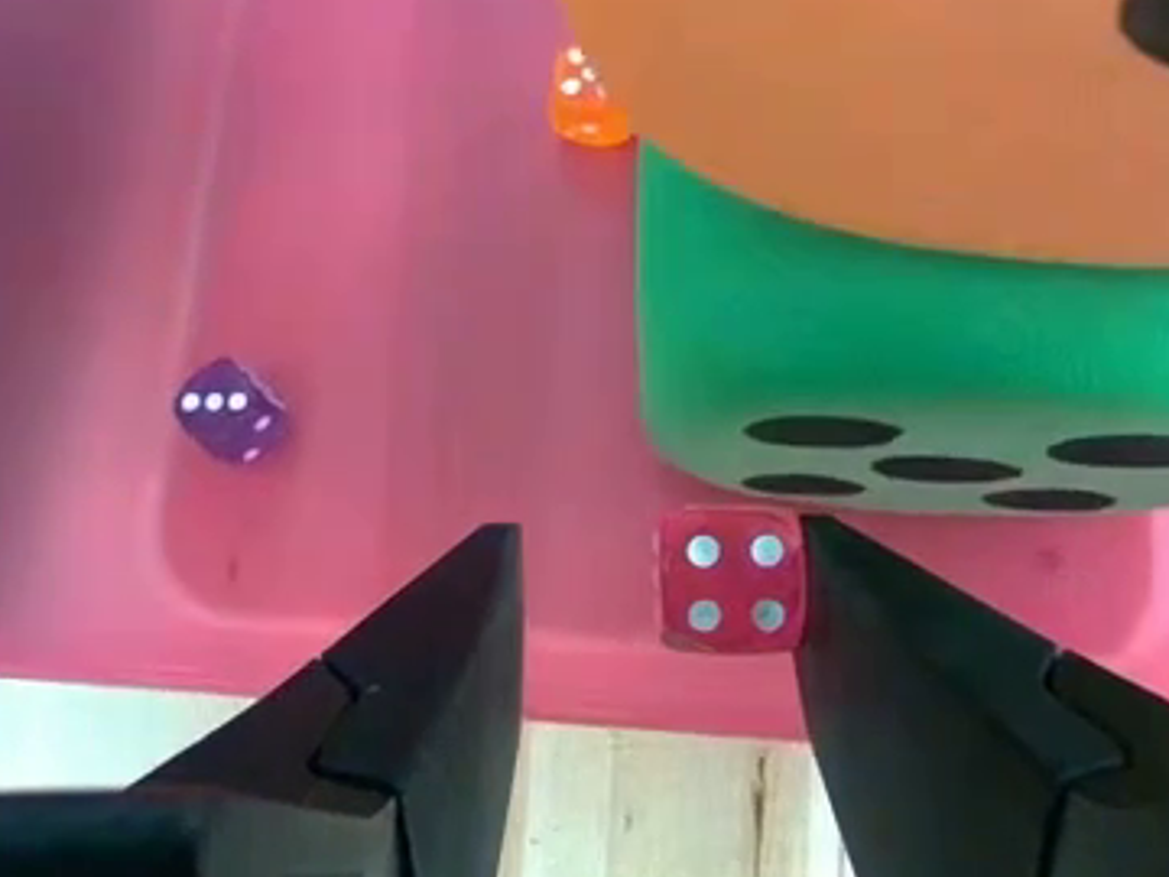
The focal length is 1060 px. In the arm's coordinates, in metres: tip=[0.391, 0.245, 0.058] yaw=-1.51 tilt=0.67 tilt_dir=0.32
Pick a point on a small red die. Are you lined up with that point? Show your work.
Small red die: pixel (729, 550)
Where the gripper would land if lowered straight down: (677, 582)
Gap right in the picture: about 0.005 m
Gap up in the picture: about 0.003 m
Picture right, in the arm's axes = (cos(yaw), sin(yaw)) = (cos(-1.51), sin(-1.51)) = (0.061, -0.998)
Picture up, in the arm's axes = (-sin(yaw), cos(yaw)) = (0.998, 0.061)
Move = gap right * picture right + gap up * picture up = 0.005 * (0.061, -0.998) + 0.003 * (0.998, 0.061) = (0.003, -0.005) m
New position = tip + move = (0.391, 0.245) + (0.003, -0.005) = (0.394, 0.240) m
Length of the move = sqrt(0.003^2 + (-0.005)^2) = 0.006 m
Lined up (within 0.02 m)? 0.006 < 0.02, so yes
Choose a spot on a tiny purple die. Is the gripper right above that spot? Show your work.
Tiny purple die: pixel (232, 410)
Where the gripper would land if lowered straight down: (677, 582)
Gap right in the picture: about -0.080 m
Gap up in the picture: about 0.036 m
Picture right, in the arm's axes = (cos(yaw), sin(yaw)) = (cos(-1.51), sin(-1.51)) = (0.061, -0.998)
Picture up, in the arm's axes = (-sin(yaw), cos(yaw)) = (0.998, 0.061)
Move = gap right * picture right + gap up * picture up = -0.080 * (0.061, -0.998) + 0.036 * (0.998, 0.061) = (0.031, 0.082) m
New position = tip + move = (0.391, 0.245) + (0.031, 0.082) = (0.422, 0.327) m
Length of the move = sqrt(0.031^2 + 0.082^2) = 0.088 m
Lined up (within 0.02 m)? 0.088 >= 0.02, so no
